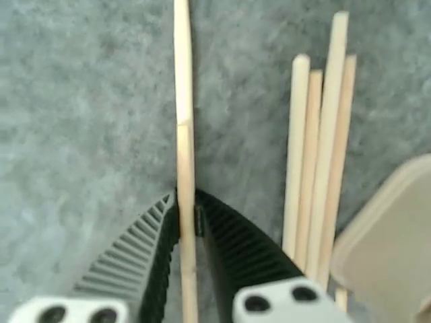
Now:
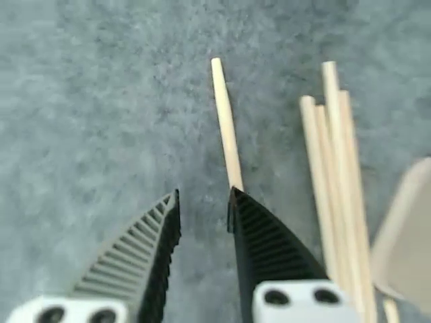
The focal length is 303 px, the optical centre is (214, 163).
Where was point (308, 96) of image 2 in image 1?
[306, 57]
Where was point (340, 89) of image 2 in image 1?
[348, 53]
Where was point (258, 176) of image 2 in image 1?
[224, 146]
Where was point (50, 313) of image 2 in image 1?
on the gripper
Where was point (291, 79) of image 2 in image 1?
[287, 28]
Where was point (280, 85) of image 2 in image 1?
[271, 35]
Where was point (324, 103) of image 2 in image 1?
[323, 69]
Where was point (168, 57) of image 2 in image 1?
out of view
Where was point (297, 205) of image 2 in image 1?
[265, 184]
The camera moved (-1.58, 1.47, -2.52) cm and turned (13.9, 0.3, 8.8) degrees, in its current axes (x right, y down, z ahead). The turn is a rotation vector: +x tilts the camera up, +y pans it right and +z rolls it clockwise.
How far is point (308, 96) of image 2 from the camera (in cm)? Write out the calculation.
In image 1: (306, 57)
Lens distortion: small
Corrected for the turn = (306, 57) rotated by (-13.9, -0.3, -8.8) degrees = (288, 123)
Shift in y = 123 - 96 = 27 px
Pixels from centre = 123 - 163 = -40 px
Depth = (focal length · move down - pixels from centre · move ahead) / shift = (303 · 1.47 - (-40) · (-2.52)) / 27 = (445.41 - 100.8) / 27 = 344.61 / 27 = 12.8 cm
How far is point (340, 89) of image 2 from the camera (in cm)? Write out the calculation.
In image 1: (348, 53)
Lens distortion: small
Corrected for the turn = (348, 53) rotated by (-13.9, -0.3, -8.8) degrees = (326, 113)
Shift in y = 113 - 89 = 24 px
Pixels from centre = 113 - 163 = -50 px
Depth = (focal length · move down - pixels from centre · move ahead) / shift = (303 · 1.47 - (-50) · (-2.52)) / 24 = (445.41 - 126) / 24 = 319.41 / 24 = 13.3 cm
